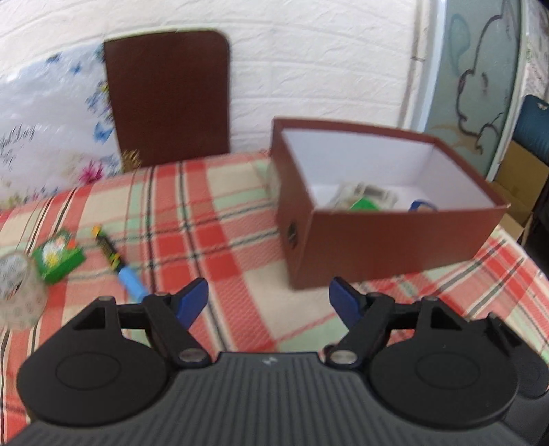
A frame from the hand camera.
Measured in 3D, the distance from pixel (396, 163) to pixel (338, 20) is 0.322 m.
The depth of pixel (396, 163) minus the depth of pixel (197, 356) comes out to 0.307 m.
Pixel (338, 20) appears at a camera distance of 0.389 m.
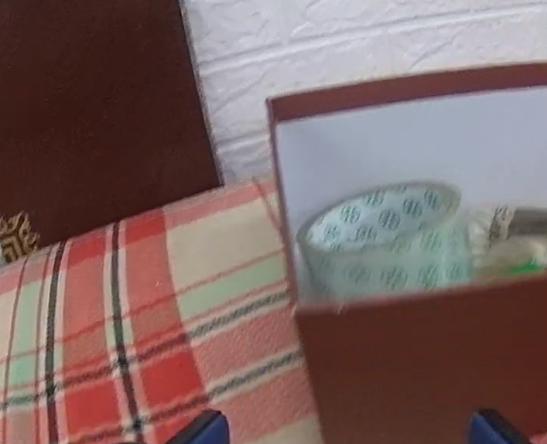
Measured in 3D, the distance from pixel (46, 427) to pixel (469, 378) is 0.228 m.
The depth of pixel (56, 296) minus the depth of pixel (31, 364) comes out to 0.053 m.
Pixel (528, 363) appears at a camera distance of 0.191 m.
